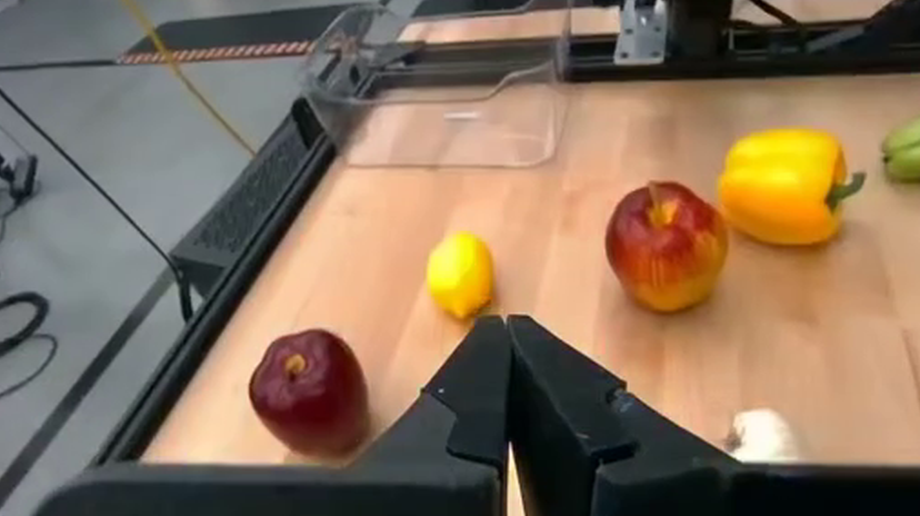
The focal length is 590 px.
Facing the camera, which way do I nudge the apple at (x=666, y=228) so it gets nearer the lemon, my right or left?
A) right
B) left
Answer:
A
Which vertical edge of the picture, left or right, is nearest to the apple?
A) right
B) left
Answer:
A
